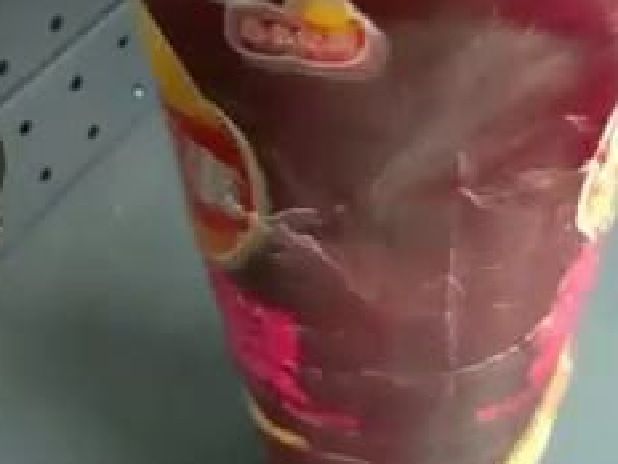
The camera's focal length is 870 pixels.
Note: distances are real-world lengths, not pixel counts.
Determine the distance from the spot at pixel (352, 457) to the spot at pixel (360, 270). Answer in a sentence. The distance separating the spot at pixel (352, 457) and the spot at pixel (360, 270) is roughly 5.1 centimeters.
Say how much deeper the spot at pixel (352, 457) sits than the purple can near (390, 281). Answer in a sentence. With the purple can near (390, 281) set to zero depth, the spot at pixel (352, 457) sits at 3.8 centimeters.
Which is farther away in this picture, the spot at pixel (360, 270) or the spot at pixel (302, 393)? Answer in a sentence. Measured from the camera, the farther of the spot at pixel (360, 270) and the spot at pixel (302, 393) is the spot at pixel (302, 393).
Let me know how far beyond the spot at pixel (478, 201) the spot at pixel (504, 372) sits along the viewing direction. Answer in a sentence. Compared with the spot at pixel (478, 201), the spot at pixel (504, 372) is farther from the lens by 3.1 centimeters.
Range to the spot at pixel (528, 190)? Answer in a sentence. The spot at pixel (528, 190) is at a depth of 9.5 centimeters.
